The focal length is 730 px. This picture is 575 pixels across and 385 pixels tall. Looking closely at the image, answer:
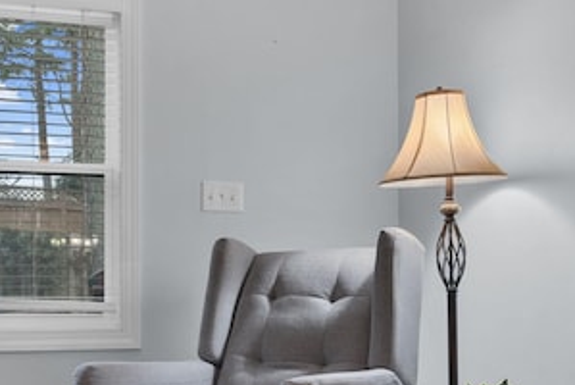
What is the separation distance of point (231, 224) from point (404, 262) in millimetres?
961

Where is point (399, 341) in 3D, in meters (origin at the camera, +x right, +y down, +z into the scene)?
(0.30, 0.41, 1.97)

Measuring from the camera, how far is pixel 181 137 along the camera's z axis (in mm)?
2794

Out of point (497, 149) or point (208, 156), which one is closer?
point (497, 149)

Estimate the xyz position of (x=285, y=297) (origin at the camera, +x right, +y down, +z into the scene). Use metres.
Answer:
(-0.01, 0.33, 2.28)

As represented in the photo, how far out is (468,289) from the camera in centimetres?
246

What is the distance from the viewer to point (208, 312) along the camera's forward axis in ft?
7.54

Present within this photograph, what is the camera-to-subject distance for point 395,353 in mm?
1949

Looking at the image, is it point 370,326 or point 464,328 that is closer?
point 370,326

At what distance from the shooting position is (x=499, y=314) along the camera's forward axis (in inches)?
89.8

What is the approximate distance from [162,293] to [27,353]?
0.54 m

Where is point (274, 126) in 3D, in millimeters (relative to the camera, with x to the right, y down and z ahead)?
(-58, -257, 2916)

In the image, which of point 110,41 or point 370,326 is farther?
point 110,41

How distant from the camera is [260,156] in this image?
2883 millimetres

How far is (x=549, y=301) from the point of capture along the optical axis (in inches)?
80.5

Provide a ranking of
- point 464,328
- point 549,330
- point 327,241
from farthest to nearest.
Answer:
1. point 327,241
2. point 464,328
3. point 549,330

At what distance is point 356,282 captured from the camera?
85.7 inches

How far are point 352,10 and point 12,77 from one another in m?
1.37

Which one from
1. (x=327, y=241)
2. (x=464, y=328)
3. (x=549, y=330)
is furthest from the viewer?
(x=327, y=241)

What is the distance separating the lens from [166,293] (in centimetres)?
270

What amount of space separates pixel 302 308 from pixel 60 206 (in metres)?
1.06

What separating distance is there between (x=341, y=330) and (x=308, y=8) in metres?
1.45

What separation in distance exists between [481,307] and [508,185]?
0.40 m
